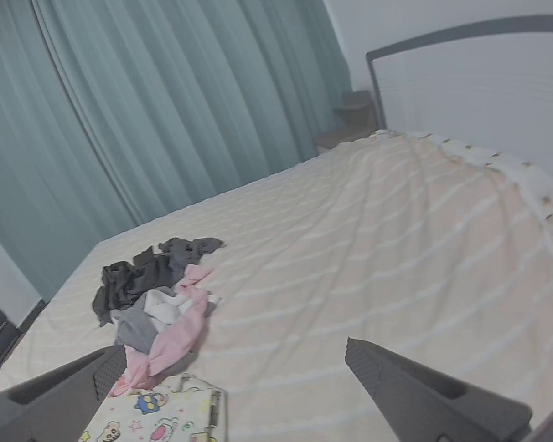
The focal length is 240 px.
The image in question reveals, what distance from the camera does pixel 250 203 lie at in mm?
1034

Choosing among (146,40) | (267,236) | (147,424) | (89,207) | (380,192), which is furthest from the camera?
(89,207)

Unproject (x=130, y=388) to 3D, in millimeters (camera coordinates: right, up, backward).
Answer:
(-249, -302, -309)

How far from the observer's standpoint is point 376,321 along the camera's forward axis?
1.262 ft

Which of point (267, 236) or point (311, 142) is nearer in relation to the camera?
point (267, 236)

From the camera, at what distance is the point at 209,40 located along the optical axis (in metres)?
1.151

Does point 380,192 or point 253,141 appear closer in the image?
point 380,192

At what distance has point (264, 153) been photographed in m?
1.516

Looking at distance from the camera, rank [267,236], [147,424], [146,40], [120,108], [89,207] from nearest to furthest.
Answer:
[147,424] < [267,236] < [146,40] < [120,108] < [89,207]

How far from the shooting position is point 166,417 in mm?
275

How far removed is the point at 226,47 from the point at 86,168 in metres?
1.232

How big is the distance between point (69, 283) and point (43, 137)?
111.5cm

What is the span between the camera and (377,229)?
0.580m

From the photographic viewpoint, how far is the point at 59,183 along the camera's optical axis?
1269 millimetres

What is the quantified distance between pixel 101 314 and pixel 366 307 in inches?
28.37

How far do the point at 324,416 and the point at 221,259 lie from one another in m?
0.526

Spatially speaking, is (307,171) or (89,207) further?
(89,207)

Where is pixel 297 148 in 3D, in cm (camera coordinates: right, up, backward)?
(15.5, 49.8, -160.6)

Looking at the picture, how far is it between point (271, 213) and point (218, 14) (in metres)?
1.246

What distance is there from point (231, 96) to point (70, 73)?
3.569 ft

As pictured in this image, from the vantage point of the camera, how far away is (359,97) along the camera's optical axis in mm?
1333

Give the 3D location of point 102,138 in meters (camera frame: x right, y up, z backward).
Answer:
(-1.119, 0.564, -1.235)

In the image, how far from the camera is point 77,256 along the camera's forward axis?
5.039 ft
